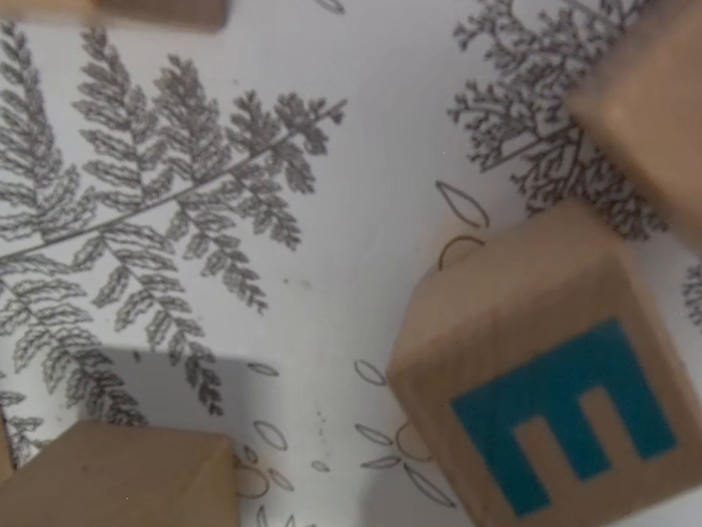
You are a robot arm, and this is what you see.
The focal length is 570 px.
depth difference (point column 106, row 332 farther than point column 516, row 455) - 0.042 meters
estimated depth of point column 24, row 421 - 0.114 meters
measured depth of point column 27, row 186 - 0.100 meters
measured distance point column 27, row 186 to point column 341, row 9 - 0.057 meters
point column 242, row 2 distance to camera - 0.085 meters
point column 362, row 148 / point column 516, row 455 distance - 0.047 meters
